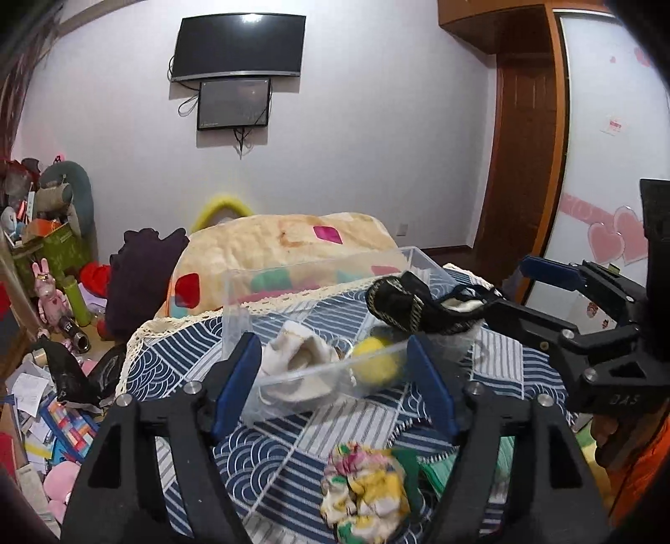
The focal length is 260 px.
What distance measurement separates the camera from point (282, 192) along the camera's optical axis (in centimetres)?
151.0

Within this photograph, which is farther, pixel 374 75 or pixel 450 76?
pixel 450 76

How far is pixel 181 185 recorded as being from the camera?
1245mm

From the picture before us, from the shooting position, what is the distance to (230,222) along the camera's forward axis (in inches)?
31.42

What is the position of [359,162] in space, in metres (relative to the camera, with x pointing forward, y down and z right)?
(1.594, -0.720, 0.157)

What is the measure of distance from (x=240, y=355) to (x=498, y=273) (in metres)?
2.475

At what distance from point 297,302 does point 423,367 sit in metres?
0.279

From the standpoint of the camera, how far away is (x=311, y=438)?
0.196 m

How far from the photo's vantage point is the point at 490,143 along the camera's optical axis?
1.851 metres

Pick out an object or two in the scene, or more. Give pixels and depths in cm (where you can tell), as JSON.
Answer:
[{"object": "clear bin", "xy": [318, 268]}, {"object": "patterned tablecloth", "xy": [293, 452], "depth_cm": 18.3}]

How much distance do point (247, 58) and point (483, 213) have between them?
228.9cm

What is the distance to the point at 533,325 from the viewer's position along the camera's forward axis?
3.58 inches

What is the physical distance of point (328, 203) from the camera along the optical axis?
1662 mm

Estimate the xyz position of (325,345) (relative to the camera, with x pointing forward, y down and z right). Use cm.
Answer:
(21.5, 6.5, -0.8)

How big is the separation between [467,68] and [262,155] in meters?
1.883

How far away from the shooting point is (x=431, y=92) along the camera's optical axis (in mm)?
1498

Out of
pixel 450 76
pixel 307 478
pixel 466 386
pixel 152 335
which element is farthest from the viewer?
pixel 450 76

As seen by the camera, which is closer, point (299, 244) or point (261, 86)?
point (299, 244)
